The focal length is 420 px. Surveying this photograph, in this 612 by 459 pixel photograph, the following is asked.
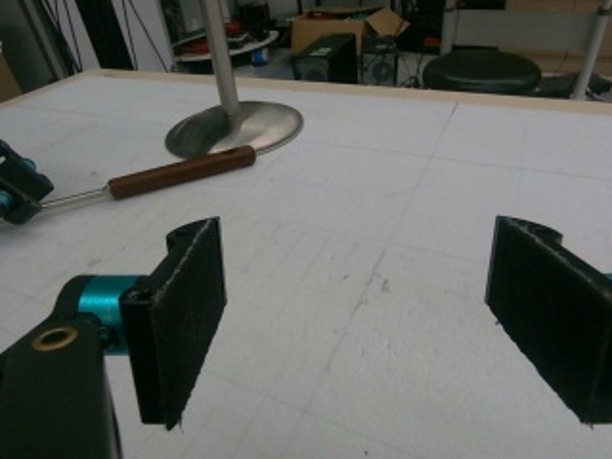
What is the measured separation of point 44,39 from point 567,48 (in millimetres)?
2302

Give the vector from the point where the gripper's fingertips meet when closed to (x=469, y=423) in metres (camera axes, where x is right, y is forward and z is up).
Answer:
(0.060, 0.065, -0.077)

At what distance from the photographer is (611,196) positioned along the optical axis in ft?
0.960

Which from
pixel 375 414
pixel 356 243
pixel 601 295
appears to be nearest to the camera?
pixel 601 295

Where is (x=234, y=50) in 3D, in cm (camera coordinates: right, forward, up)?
(-49.9, 290.6, 125.1)

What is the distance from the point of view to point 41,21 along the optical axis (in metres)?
1.894

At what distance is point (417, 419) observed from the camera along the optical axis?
18.1 cm

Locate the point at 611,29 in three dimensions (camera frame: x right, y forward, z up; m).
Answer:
(1.406, 1.870, 0.921)

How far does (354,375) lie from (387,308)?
4.6 centimetres

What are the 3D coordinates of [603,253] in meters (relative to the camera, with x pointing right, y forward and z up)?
(0.181, 0.248, -0.015)

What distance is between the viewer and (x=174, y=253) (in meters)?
0.085

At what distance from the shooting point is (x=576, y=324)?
0.073 m

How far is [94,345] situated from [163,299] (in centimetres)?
1.2

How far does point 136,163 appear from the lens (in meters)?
0.408

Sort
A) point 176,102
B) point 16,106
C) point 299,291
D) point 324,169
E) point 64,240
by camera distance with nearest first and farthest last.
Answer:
point 299,291 < point 64,240 < point 324,169 < point 176,102 < point 16,106

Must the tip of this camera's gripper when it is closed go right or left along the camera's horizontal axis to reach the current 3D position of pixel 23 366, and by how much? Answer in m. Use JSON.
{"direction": "left", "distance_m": 0.050}

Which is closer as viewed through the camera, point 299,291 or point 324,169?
point 299,291

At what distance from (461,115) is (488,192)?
0.143 m

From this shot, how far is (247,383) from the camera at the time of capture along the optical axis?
0.669ft

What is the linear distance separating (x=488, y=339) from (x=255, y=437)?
0.405 feet

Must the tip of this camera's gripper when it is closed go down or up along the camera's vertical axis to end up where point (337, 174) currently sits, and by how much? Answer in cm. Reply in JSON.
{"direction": "up", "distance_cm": 5.3}

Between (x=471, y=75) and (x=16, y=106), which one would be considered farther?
(x=471, y=75)

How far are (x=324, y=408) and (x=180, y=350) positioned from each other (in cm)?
13.1

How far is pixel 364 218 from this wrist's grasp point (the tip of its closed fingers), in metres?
0.191

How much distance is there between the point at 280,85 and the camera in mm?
555

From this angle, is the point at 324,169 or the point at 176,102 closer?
the point at 324,169

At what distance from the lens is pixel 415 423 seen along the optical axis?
18.0 centimetres
